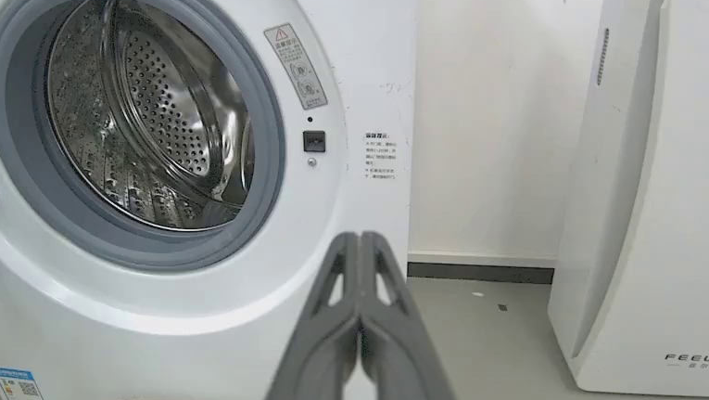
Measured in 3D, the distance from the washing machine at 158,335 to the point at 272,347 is 0.147 metres.
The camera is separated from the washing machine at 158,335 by 0.564 metres.
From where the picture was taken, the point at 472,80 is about 0.909 metres away.
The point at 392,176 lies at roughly 0.447 metres from the camera.
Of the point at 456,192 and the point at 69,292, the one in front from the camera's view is the point at 69,292.
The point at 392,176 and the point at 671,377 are 0.618 metres apart.
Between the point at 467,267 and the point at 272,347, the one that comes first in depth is the point at 272,347.
